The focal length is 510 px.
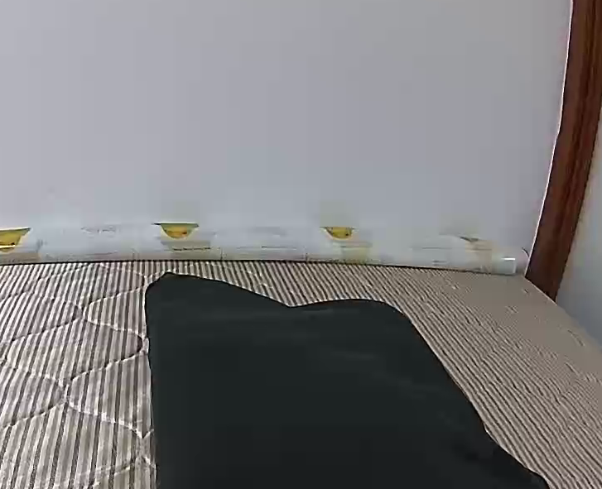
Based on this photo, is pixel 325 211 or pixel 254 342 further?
pixel 325 211

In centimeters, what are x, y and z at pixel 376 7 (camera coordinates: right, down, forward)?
(12.2, -36.1, 70.8)

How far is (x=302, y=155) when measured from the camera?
757mm

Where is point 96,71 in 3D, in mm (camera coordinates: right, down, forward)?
(-263, -250, 636)

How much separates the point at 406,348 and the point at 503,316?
0.25m

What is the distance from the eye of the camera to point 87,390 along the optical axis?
0.41 meters

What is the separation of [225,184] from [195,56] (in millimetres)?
193

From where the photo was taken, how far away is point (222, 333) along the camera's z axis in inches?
18.86

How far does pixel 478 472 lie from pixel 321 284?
36.9 cm

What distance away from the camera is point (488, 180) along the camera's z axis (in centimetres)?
85.7

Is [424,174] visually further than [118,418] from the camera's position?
Yes

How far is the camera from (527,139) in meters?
0.85

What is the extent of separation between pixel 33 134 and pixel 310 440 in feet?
1.83

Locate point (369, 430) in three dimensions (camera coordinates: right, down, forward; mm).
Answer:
(56, 143, 379)

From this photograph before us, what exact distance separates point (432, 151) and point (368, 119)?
0.12m

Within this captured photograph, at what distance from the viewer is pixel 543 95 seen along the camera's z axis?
0.83 m

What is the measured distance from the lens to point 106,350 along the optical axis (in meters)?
0.47

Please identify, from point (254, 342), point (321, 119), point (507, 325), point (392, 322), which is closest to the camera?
point (254, 342)

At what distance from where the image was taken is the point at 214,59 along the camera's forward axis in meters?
0.68

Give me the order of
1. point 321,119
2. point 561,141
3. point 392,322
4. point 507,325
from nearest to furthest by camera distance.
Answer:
1. point 392,322
2. point 507,325
3. point 321,119
4. point 561,141

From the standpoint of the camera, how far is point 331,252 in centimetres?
76.3

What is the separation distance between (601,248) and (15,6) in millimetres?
987
